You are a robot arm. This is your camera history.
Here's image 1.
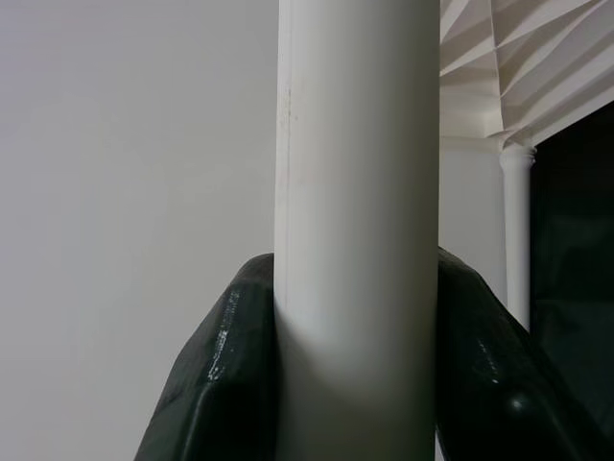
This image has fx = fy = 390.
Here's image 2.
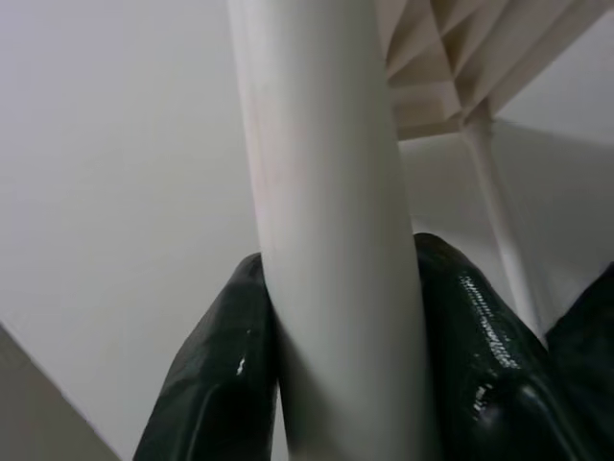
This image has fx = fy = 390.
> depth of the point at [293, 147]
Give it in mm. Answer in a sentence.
Relative to the camera, the point at [293, 147] sits at a depth of 66 mm.
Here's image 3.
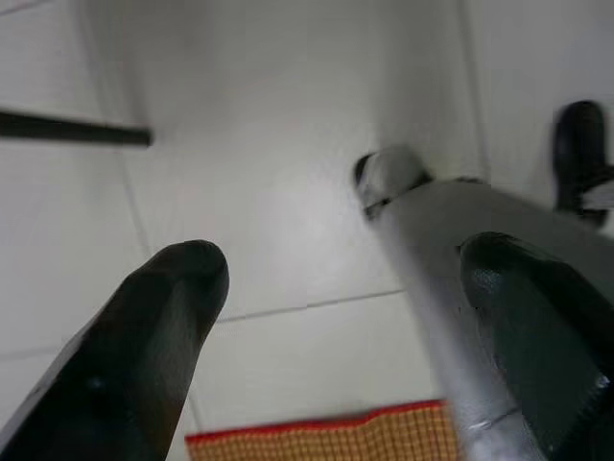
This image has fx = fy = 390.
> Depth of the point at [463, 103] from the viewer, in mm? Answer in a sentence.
By my estimate, the point at [463, 103] is 523 mm from the camera.
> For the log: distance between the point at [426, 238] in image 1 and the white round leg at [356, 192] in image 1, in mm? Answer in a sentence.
The straight-line distance between the point at [426, 238] in image 1 and the white round leg at [356, 192] in image 1 is 16 mm.
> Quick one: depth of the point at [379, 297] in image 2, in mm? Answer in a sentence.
The estimated depth of the point at [379, 297] in image 2 from the camera is 64 mm.
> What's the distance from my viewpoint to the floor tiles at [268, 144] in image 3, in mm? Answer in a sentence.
Seen from the camera, the floor tiles at [268, 144] in image 3 lies at a depth of 561 mm.
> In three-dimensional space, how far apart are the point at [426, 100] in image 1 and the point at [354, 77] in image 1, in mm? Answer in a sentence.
The segment joining the point at [426, 100] in image 1 and the point at [354, 77] in image 1 has a length of 14 mm.
